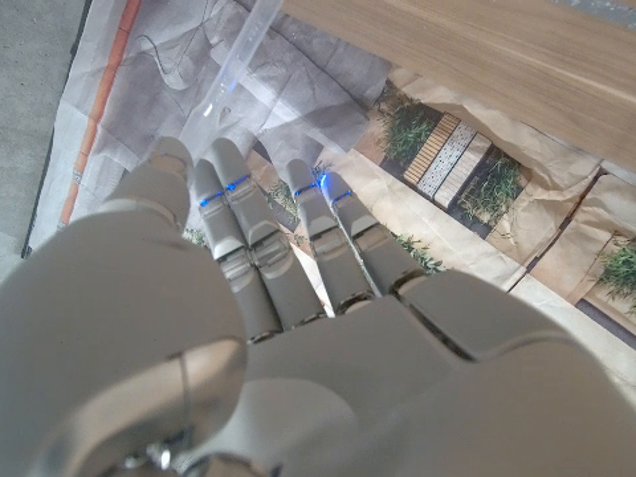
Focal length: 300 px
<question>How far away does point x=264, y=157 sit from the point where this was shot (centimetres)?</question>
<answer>62.8cm</answer>
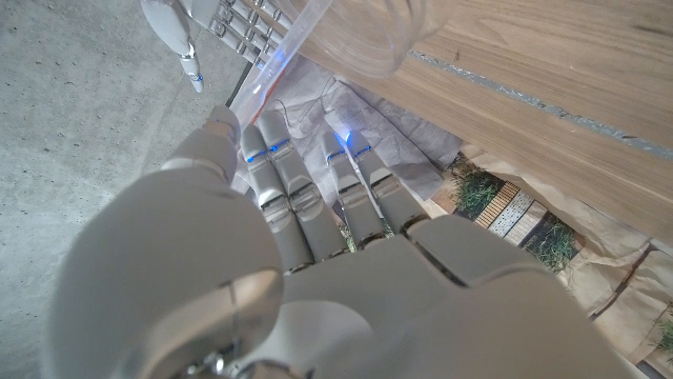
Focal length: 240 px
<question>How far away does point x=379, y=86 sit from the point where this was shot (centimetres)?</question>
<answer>58.2cm</answer>
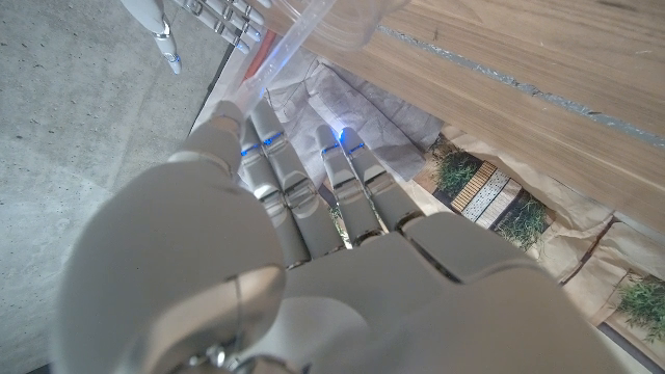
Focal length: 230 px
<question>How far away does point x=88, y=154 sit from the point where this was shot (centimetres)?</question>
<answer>71.0cm</answer>
